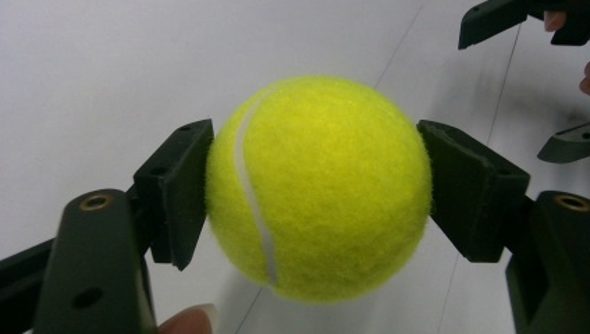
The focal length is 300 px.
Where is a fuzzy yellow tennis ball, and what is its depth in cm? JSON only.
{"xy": [317, 163], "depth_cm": 7.8}
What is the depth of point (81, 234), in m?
0.06
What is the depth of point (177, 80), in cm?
20.8
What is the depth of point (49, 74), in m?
0.19
